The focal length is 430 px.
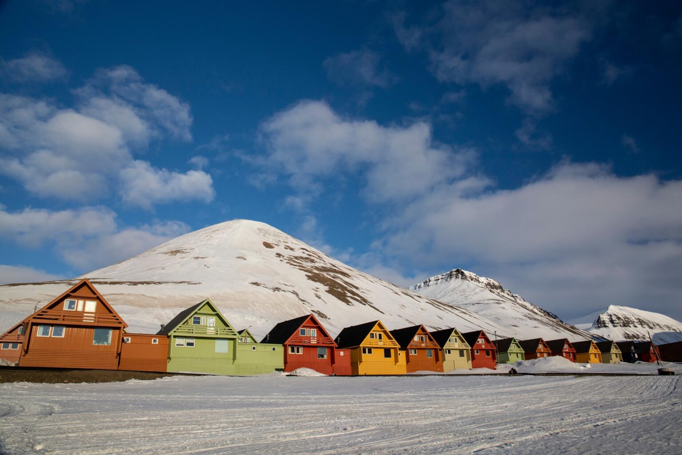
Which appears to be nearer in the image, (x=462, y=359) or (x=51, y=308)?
(x=51, y=308)

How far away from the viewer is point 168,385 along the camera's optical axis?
93.3 feet

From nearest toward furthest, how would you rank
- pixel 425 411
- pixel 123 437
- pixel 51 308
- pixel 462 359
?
pixel 123 437 → pixel 425 411 → pixel 51 308 → pixel 462 359

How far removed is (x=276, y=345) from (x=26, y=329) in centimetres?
2781

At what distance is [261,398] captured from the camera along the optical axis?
2088 centimetres

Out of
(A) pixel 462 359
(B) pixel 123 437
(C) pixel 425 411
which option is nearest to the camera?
(B) pixel 123 437

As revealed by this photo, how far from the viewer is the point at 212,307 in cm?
5319

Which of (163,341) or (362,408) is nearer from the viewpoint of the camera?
(362,408)

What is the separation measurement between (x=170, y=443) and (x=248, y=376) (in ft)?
128

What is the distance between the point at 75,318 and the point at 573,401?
146ft

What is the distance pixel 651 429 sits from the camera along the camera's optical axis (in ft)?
37.6

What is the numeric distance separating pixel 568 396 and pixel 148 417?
1839cm

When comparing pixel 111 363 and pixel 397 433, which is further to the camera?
pixel 111 363

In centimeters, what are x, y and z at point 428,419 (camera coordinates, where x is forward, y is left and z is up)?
(1402, -285, -623)

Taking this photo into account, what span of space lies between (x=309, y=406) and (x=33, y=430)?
31.6 feet

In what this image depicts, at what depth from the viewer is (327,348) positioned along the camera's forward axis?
61.7m

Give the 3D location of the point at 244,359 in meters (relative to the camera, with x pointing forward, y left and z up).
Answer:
(54.91, 12.25, -16.83)

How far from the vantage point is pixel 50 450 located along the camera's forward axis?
9109 mm

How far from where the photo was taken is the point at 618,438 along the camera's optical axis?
10.3 meters

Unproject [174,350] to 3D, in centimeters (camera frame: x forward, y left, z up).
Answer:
(5025, 1944, -1437)

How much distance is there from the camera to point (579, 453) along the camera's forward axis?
8.78m

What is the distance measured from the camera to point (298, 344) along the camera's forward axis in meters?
58.8

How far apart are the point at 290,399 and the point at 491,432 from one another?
11708 millimetres
